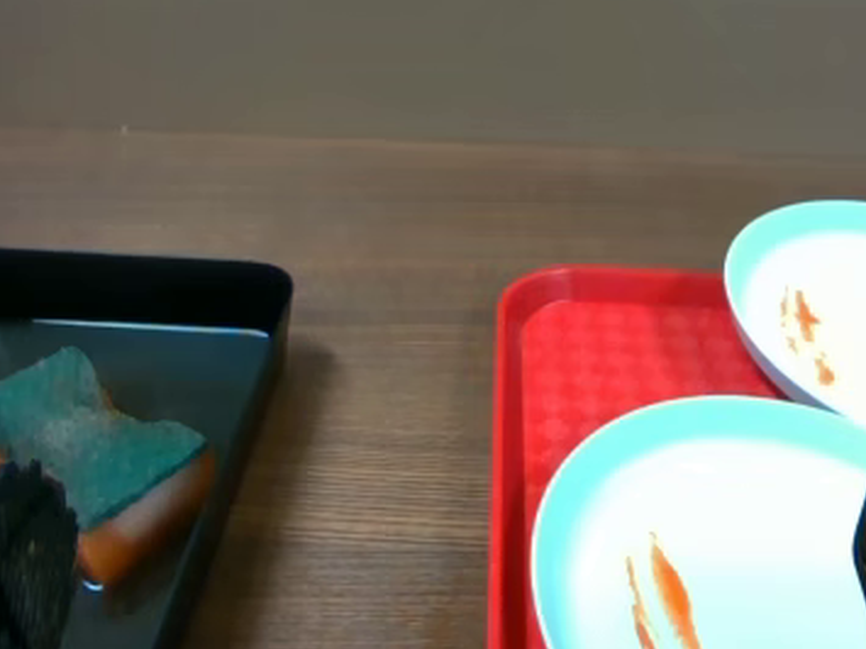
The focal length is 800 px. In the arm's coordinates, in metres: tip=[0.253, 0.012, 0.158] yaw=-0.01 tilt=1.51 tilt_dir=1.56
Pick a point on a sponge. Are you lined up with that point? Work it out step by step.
Sponge: at (130, 464)
Spot straight below the gripper: below the picture
Gap right in the picture ~ -0.111 m
Gap up in the picture ~ 0.134 m
Picture right, in the arm's axes = (cos(yaw), sin(yaw)) = (cos(-0.01), sin(-0.01)) = (1.000, -0.010)
Picture up, in the arm's axes = (-sin(yaw), cos(yaw)) = (0.010, 1.000)
Move = gap right * picture right + gap up * picture up = -0.111 * (1.000, -0.010) + 0.134 * (0.010, 1.000) = (-0.110, 0.135) m
Goal = tip + move = (0.253, 0.012) + (-0.110, 0.135) = (0.143, 0.147) m
Length of the move = sqrt((-0.110)**2 + 0.135**2) = 0.174 m
Lined up (within 0.02 m)? 0.174 >= 0.02, so no
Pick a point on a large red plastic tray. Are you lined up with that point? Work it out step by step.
Large red plastic tray: at (618, 342)
Spot straight below the gripper: below the picture
Gap right in the picture ~ 0.084 m
Gap up in the picture ~ 0.256 m
Picture right, in the arm's axes = (cos(yaw), sin(yaw)) = (cos(-0.01), sin(-0.01)) = (1.000, -0.010)
Picture up, in the arm's axes = (-sin(yaw), cos(yaw)) = (0.010, 1.000)
Move = gap right * picture right + gap up * picture up = 0.084 * (1.000, -0.010) + 0.256 * (0.010, 1.000) = (0.087, 0.255) m
Goal = tip + move = (0.253, 0.012) + (0.087, 0.255) = (0.340, 0.267) m
Length of the move = sqrt(0.087**2 + 0.255**2) = 0.269 m
Lined up (within 0.02 m)? 0.269 >= 0.02, so no
